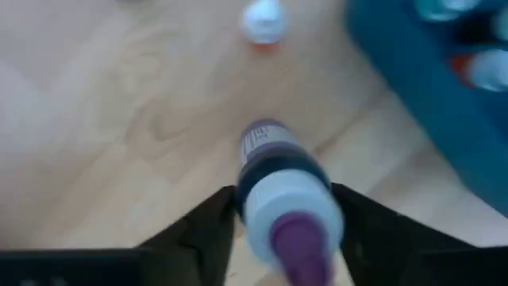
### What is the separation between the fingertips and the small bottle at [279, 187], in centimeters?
4.0 centimeters

